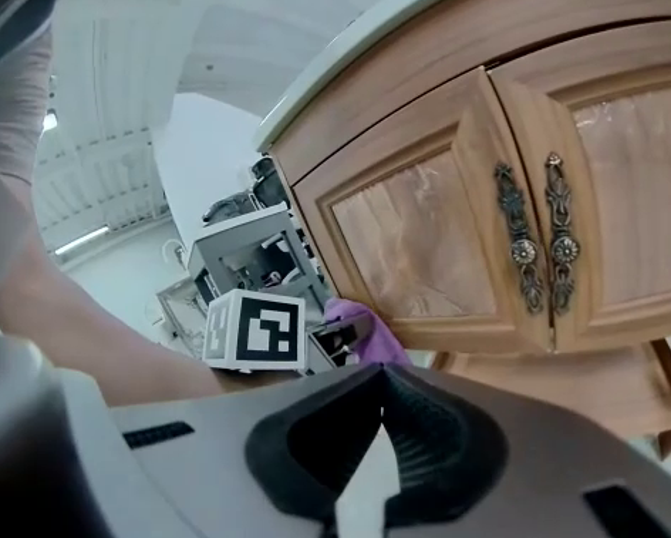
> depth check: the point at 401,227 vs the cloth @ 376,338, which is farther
The cloth @ 376,338.
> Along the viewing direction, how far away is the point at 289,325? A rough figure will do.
About 8 inches.
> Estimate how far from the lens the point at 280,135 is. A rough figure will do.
About 11 inches.
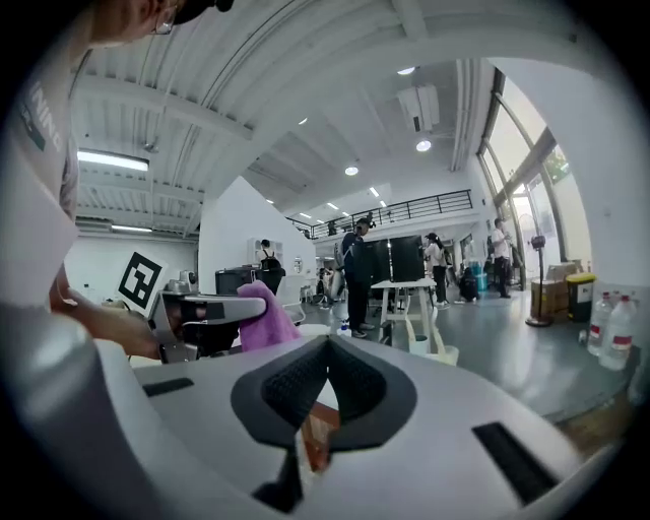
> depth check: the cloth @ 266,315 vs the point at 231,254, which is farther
The point at 231,254.
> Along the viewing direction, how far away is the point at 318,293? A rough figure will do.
About 206 inches.
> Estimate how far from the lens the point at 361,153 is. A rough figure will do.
About 218 inches.
